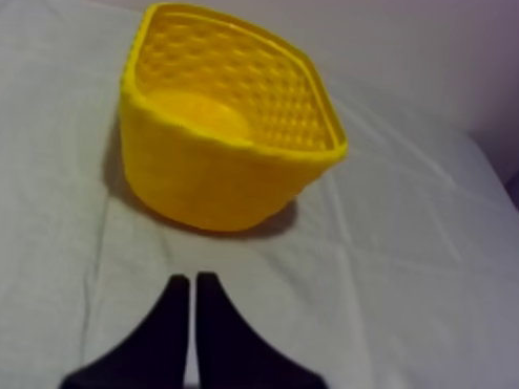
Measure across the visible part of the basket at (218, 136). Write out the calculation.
True size ≈ 15.4 cm
Opposite edges: (119, 91), (337, 163)
Size in the image = √((337 − 119)² + (163 − 91)²) = 230 px
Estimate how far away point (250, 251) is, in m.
0.329
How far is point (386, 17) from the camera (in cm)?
56.9
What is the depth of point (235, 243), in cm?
32.8
